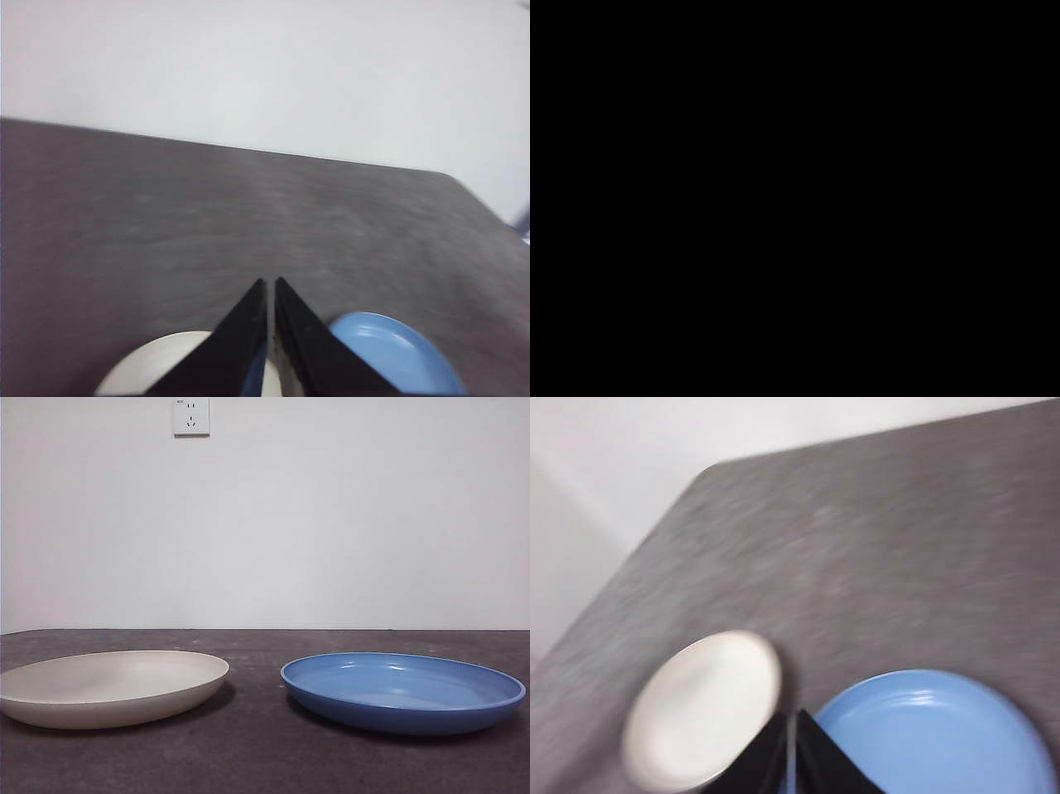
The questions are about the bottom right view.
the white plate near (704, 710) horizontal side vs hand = left
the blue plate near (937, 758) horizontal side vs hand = right
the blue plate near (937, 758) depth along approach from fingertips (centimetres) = 18.8
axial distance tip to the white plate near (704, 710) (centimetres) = 33.4
